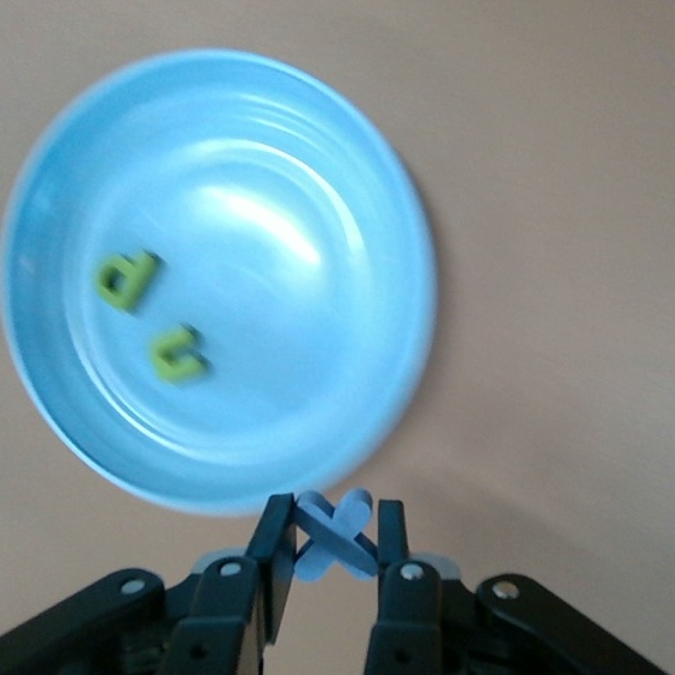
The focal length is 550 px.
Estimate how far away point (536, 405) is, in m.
0.24
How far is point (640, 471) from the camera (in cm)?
23.4
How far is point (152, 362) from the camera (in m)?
0.26
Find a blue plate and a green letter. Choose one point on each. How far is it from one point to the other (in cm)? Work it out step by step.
Blue plate: at (218, 274), depth ≈ 25.5 cm
Green letter: at (121, 280), depth ≈ 26.3 cm
Difference across the image ≈ 5.0 cm
Depth difference = 26.3 - 25.5 = 0.8 cm
Total distance = √(difference across the image² + depth difference²) = √(5.0² + 0.8²) = 5.1 cm
